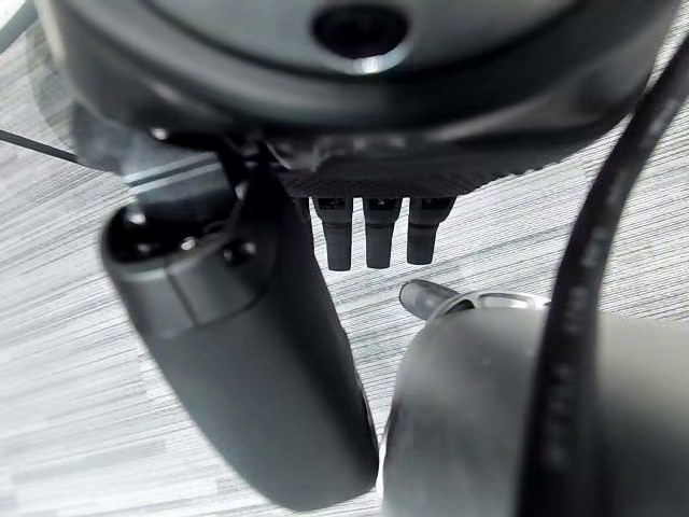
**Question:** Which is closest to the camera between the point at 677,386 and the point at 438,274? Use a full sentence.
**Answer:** Of the point at 677,386 and the point at 438,274, the lower depth value goes to the point at 677,386.

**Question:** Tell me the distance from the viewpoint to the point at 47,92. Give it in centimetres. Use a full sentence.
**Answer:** The distance from the camera to the point at 47,92 comes out to 71.6 centimeters.

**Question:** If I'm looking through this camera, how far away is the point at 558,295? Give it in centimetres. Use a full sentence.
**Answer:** The depth at the point at 558,295 is 6.6 centimeters.

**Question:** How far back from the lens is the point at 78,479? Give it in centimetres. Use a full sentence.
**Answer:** The camera sees the point at 78,479 at a depth of 73.2 centimeters.

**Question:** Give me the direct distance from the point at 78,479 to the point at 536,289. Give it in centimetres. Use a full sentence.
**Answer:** The vector from the point at 78,479 to the point at 536,289 has a length of 104.4 centimeters.

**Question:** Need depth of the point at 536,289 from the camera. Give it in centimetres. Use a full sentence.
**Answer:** As far as I can tell, the point at 536,289 is 53.7 centimeters from the camera.

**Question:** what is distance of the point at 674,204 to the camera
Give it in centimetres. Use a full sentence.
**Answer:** The point at 674,204 has a depth from the camera of 50.7 centimeters.

